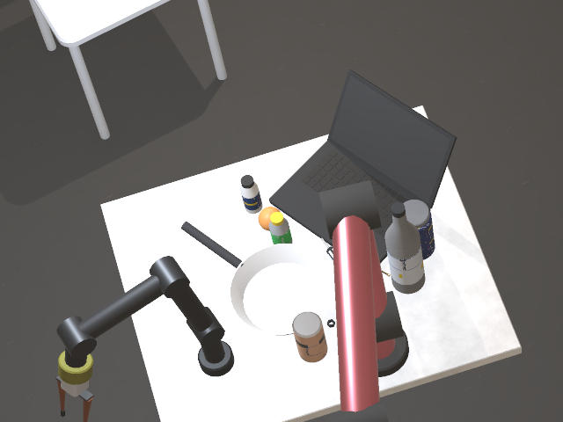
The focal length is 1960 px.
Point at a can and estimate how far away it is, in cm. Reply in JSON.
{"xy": [310, 337], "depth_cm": 426.9}
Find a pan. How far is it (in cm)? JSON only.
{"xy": [274, 284], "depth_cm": 448.8}
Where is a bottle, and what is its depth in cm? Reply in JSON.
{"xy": [251, 194], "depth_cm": 453.9}
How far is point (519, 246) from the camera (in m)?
5.24
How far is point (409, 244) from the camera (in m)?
4.27
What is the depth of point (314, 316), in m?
4.29
